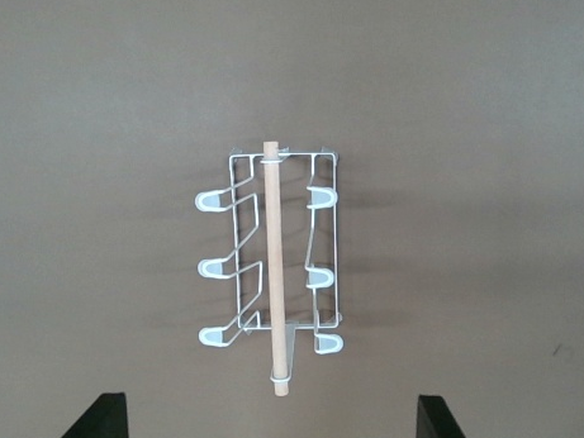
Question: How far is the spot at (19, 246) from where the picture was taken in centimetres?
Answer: 65.9 centimeters

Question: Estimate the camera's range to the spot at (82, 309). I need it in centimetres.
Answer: 66.8 centimeters

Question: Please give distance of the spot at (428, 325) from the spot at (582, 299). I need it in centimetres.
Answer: 20.4 centimeters

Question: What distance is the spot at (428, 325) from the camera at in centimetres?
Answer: 64.7 centimeters

